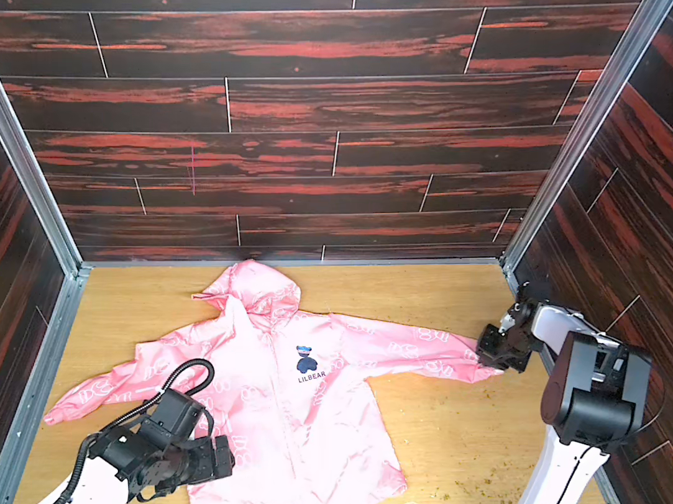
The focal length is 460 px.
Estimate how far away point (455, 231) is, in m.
1.180
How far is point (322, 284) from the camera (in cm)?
117.8
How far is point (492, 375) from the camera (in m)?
0.984
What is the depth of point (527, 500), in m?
0.638
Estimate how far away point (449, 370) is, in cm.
99.7
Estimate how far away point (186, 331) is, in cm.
106.4
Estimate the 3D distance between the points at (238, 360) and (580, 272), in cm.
75.6
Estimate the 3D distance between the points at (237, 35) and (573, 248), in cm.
83.0
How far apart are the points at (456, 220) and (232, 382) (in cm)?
68.4
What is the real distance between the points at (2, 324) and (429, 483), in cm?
91.3
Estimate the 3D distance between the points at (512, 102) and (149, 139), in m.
0.742
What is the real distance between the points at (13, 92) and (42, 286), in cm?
44.7
